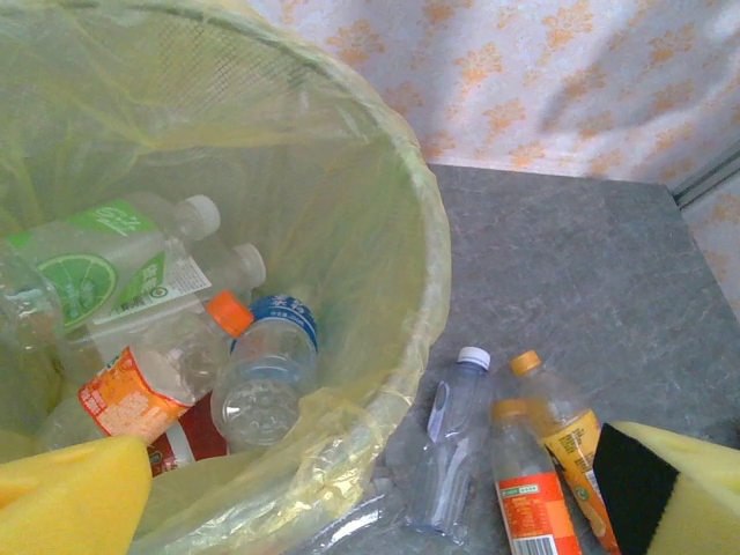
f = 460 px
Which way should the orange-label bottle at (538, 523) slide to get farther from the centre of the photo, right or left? right
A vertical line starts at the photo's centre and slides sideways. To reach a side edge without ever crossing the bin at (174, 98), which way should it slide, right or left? right
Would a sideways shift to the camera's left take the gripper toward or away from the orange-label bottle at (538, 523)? away from
